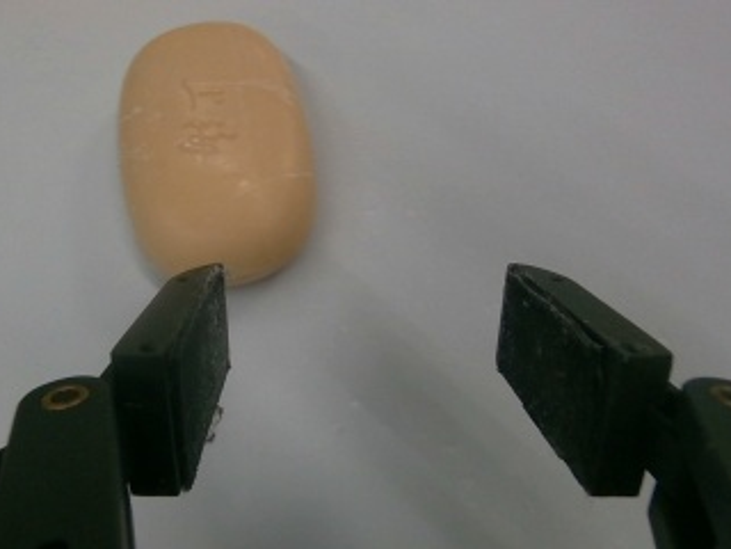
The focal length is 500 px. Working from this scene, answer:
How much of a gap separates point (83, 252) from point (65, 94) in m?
0.064

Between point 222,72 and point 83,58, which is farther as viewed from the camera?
point 83,58

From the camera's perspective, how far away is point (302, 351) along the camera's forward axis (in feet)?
0.468

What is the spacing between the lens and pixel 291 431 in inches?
5.32

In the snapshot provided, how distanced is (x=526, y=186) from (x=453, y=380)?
0.221 feet

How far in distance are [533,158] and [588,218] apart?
26 millimetres

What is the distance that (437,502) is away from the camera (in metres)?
0.131

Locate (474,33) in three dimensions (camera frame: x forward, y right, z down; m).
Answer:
(0.184, 0.039, -0.088)

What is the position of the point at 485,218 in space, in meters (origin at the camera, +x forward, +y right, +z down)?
(0.159, 0.037, -0.017)

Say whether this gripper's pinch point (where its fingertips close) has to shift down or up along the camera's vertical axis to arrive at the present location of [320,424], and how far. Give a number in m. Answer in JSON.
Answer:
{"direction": "down", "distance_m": 0.035}

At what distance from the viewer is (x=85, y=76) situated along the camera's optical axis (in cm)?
17.3

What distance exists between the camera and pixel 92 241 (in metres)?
0.151

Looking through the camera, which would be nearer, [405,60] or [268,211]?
[268,211]

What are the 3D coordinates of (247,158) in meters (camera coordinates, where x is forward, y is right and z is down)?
(0.134, -0.032, -0.032)

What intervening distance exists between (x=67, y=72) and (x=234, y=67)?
77 millimetres

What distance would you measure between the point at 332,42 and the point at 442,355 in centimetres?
11.9

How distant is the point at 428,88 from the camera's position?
0.574ft

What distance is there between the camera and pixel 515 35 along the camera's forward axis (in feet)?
0.603

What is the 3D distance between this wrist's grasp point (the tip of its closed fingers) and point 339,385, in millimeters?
37

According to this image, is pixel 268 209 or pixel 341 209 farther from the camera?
pixel 341 209

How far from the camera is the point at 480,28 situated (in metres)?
0.185

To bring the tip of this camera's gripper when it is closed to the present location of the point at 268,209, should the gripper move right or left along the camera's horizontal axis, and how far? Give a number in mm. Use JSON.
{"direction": "left", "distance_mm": 26}

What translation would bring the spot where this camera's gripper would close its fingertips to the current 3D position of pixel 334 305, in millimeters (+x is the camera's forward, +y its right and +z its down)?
(35, -9, 3)

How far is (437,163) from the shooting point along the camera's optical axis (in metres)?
0.165

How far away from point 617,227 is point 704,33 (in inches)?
3.46
